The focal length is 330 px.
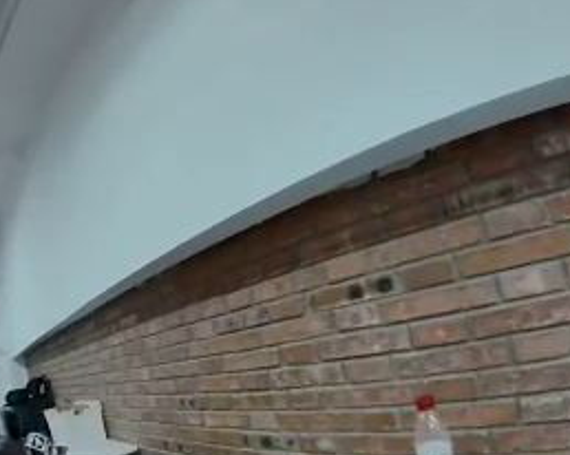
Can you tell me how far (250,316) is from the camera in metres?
0.901

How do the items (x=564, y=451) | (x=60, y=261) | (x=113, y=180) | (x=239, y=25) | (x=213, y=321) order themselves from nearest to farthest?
(x=564, y=451) → (x=239, y=25) → (x=213, y=321) → (x=113, y=180) → (x=60, y=261)

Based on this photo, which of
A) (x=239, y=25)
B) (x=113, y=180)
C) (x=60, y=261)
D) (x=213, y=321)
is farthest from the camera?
(x=60, y=261)

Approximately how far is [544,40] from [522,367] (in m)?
0.548

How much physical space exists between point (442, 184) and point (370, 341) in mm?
358

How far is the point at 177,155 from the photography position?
0.967 meters

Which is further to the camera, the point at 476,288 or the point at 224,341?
the point at 224,341

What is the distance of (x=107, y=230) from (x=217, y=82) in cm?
72.2

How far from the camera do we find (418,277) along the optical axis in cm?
61.3

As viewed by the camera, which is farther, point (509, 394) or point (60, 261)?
point (60, 261)

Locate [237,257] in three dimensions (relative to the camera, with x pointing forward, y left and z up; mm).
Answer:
(956, 135, -81)

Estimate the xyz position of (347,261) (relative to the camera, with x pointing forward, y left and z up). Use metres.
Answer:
(0.723, -0.136, -0.073)

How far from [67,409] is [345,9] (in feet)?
6.859

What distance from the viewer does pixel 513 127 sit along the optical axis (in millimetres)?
529

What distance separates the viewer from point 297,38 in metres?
0.722

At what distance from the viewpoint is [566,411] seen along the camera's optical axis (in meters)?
0.387

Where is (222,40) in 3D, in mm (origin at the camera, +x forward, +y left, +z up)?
(910, 183, 510)

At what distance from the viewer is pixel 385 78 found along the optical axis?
56.6cm

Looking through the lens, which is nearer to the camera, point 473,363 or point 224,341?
point 473,363

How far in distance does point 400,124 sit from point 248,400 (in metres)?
0.810

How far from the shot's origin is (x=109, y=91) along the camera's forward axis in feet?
4.651

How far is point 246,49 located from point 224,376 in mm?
896

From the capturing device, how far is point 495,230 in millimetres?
528
